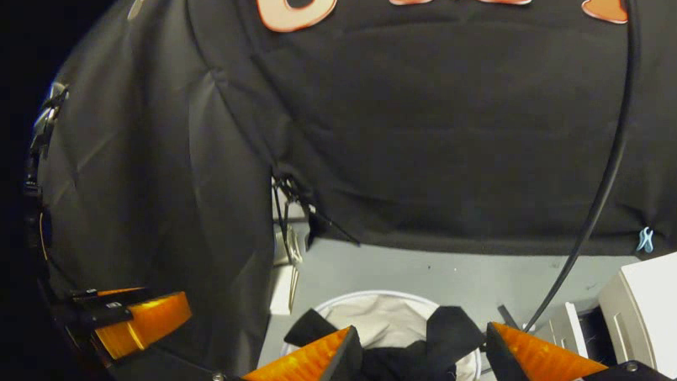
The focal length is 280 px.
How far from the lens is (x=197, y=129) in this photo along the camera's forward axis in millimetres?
879

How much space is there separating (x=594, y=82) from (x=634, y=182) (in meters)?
0.49

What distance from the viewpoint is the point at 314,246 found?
1359mm

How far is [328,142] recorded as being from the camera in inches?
36.98

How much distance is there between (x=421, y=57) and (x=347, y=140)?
0.40 meters

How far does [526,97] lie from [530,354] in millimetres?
738

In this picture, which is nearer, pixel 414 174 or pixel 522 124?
pixel 522 124

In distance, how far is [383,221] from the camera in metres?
1.15

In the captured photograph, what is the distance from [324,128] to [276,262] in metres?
0.79

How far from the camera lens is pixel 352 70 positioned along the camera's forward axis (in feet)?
2.34

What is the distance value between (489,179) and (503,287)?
0.56 metres

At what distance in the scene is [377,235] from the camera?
121.3 cm

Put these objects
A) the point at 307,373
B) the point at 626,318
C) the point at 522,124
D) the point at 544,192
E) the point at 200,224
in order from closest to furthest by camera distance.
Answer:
the point at 307,373 < the point at 626,318 < the point at 522,124 < the point at 544,192 < the point at 200,224

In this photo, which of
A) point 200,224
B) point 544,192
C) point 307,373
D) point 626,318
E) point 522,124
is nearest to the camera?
point 307,373

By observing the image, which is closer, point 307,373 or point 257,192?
point 307,373

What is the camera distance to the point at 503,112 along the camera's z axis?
619 mm

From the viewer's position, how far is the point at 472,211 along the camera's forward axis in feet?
3.04

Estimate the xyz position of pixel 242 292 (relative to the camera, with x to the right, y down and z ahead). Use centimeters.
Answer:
(-48.2, 51.3, 112.6)

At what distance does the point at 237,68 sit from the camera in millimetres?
821

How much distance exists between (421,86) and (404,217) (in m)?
0.62

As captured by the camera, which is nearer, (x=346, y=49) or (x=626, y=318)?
(x=626, y=318)

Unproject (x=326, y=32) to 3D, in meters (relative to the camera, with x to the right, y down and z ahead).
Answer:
(-0.072, -0.510, 0.649)

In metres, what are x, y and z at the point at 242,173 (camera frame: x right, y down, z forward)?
(-0.386, -0.078, 1.019)
